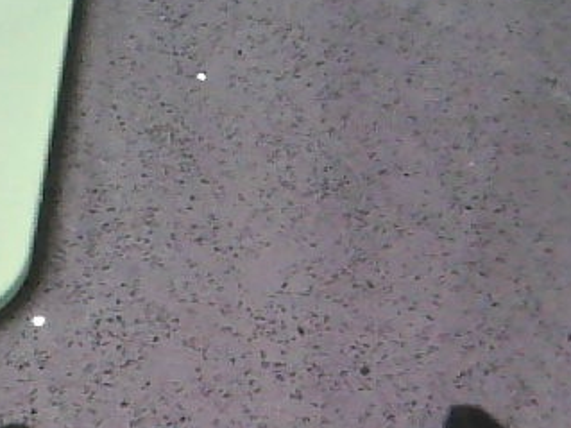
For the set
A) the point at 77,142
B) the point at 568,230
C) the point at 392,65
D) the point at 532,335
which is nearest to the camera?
the point at 532,335

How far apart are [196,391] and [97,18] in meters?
0.213

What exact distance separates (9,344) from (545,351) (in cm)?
18.7

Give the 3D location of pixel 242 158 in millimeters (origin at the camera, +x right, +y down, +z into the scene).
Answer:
(-18, -23, 368)

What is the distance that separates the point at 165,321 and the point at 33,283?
53mm

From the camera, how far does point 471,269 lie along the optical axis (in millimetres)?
333

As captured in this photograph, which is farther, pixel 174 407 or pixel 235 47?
pixel 235 47

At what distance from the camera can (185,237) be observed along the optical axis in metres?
0.340

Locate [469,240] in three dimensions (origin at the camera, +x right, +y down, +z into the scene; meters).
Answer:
(0.070, 0.010, 0.342)

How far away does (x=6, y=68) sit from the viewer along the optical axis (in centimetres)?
39.8

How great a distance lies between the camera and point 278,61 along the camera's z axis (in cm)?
40.9

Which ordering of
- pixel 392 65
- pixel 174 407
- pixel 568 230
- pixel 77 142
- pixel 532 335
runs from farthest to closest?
pixel 392 65, pixel 77 142, pixel 568 230, pixel 532 335, pixel 174 407

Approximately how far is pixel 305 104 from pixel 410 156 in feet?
0.175

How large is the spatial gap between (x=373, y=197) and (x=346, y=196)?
11 mm

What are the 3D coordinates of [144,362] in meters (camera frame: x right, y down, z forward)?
(-0.049, 0.052, 0.303)

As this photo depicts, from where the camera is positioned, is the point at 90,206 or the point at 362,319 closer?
the point at 362,319

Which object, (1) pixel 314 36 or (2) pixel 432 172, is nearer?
(2) pixel 432 172

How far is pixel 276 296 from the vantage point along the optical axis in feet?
1.058

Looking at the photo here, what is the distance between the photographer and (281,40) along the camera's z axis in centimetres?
41.9

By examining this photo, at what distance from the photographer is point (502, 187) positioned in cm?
36.1

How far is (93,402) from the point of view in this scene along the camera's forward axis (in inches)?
11.52

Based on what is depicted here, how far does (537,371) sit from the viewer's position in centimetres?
30.5

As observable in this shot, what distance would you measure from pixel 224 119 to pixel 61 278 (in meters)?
0.105
